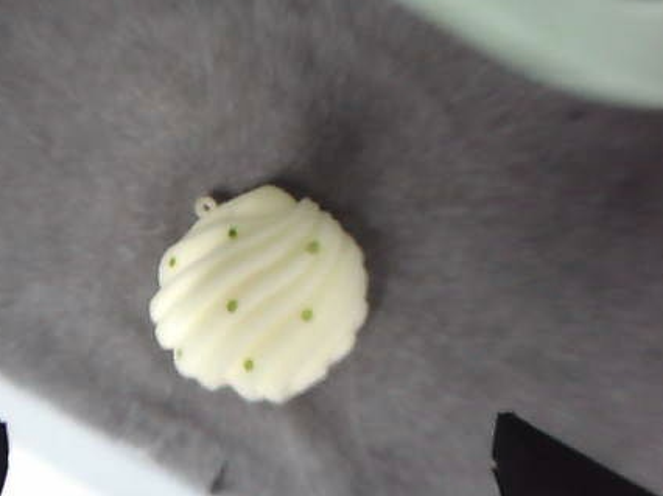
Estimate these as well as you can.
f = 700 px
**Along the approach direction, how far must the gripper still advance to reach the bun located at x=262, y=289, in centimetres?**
The bun located at x=262, y=289 is 5.4 cm ahead.

